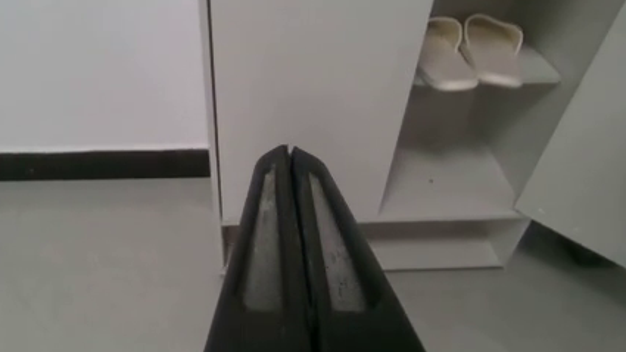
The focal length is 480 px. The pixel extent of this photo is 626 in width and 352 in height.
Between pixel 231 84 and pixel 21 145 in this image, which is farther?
pixel 21 145

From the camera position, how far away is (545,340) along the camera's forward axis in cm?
74.3

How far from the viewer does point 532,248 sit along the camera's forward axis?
86.4cm

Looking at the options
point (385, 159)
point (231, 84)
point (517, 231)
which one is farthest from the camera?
point (517, 231)

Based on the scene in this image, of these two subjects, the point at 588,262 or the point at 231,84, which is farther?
the point at 588,262

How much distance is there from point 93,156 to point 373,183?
20.00 inches

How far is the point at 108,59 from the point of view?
731mm

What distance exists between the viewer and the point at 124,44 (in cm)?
71.9

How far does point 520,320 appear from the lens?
30.02 inches

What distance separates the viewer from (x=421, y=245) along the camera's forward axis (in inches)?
32.02

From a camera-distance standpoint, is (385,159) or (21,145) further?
(21,145)

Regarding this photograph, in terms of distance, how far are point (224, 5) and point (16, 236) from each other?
1.895 feet

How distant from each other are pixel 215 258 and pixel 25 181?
401 millimetres

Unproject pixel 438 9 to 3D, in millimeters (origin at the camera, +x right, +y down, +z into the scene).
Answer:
(183, -247, 757)

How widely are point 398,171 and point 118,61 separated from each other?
469 mm

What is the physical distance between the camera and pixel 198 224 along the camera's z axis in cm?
82.1

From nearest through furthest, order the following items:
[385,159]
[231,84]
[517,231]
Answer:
[231,84], [385,159], [517,231]

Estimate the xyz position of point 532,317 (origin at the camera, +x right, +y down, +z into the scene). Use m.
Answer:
(0.324, 0.212, 0.769)

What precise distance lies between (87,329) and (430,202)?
528 mm

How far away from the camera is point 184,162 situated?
0.88m

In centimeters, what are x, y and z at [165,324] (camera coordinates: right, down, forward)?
(-21.2, 21.4, 67.9)

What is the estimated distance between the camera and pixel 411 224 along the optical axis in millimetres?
839

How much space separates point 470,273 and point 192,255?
447 mm
